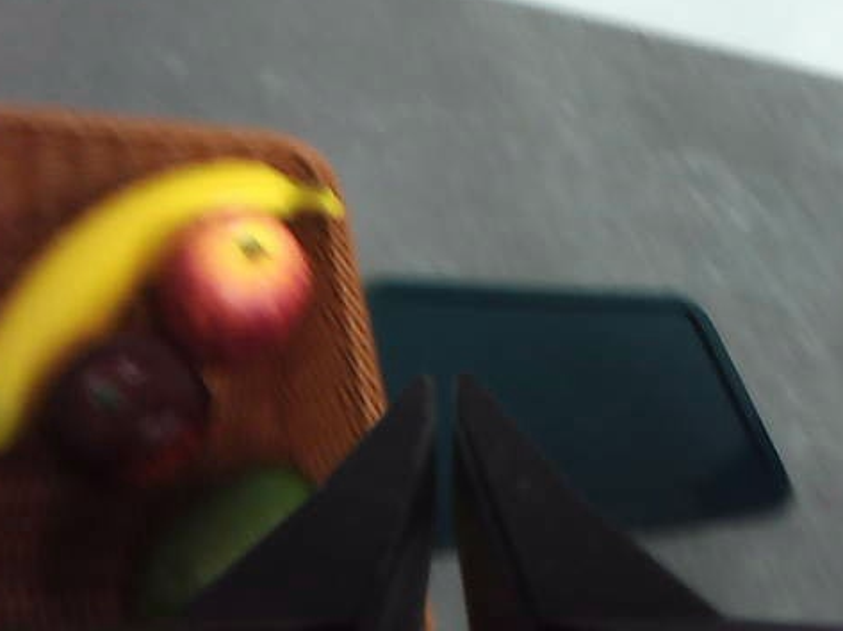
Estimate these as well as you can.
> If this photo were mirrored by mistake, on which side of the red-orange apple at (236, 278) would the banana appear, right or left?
right
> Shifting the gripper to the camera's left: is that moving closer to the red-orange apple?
yes
